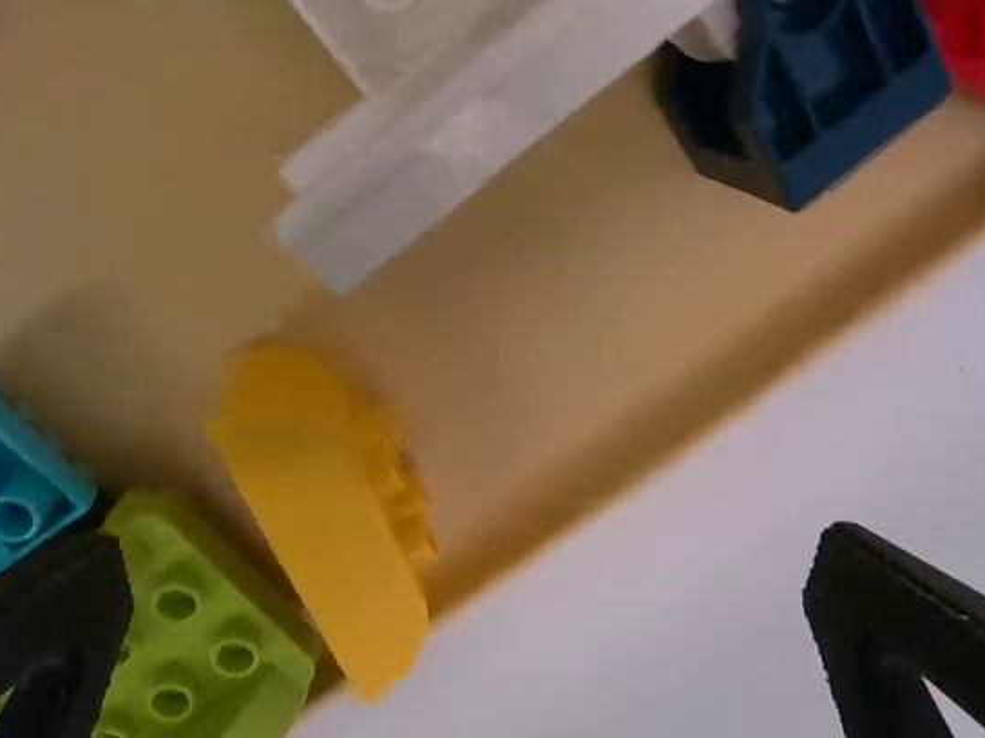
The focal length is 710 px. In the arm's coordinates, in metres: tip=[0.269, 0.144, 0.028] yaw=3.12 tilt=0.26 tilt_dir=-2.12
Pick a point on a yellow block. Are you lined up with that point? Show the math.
Yellow block: at (310, 447)
Where the gripper would land: (434, 410)
Gap right in the picture ≈ -0.023 m
Gap up in the picture ≈ 0.007 m, ignoring height (the point only appears below the landing spot because of the viewpoint)
Picture right, in the arm's axes = (cos(yaw), sin(yaw)) = (cos(3.12), sin(3.12)) = (-1.000, 0.022)
Picture up, in the arm's axes = (-sin(yaw), cos(yaw)) = (-0.022, -1.000)
Move = gap right × picture right + gap up × picture up = -0.023 × (-1.000, 0.022) + 0.007 × (-0.022, -1.000) = (0.023, -0.008) m
Target = tip + move = (0.269, 0.144) + (0.023, -0.008) = (0.292, 0.136) m
Distance to move = √(0.023² + (-0.008)²) = 0.024 m
Lined up (within 0.02 m)? 0.024 ≥ 0.02, so no
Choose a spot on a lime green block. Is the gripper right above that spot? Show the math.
Lime green block: at (218, 657)
Where the gripper would land: (434, 410)
Gap right in the picture ≈ -0.045 m
Gap up in the picture ≈ -0.043 m
Picture right, in the arm's axes = (cos(yaw), sin(yaw)) = (cos(3.12), sin(3.12)) = (-1.000, 0.022)
Picture up, in the arm's axes = (-sin(yaw), cos(yaw)) = (-0.022, -1.000)
Move = gap right × picture right + gap up × picture up = -0.045 × (-1.000, 0.022) + (-0.043) × (-0.022, -1.000) = (0.046, 0.042) m
Target = tip + move = (0.269, 0.144) + (0.046, 0.042) = (0.315, 0.186) m
Distance to move = √(0.046² + 0.042²) = 0.062 m
Lined up (within 0.02 m)? 0.062 ≥ 0.02, so no
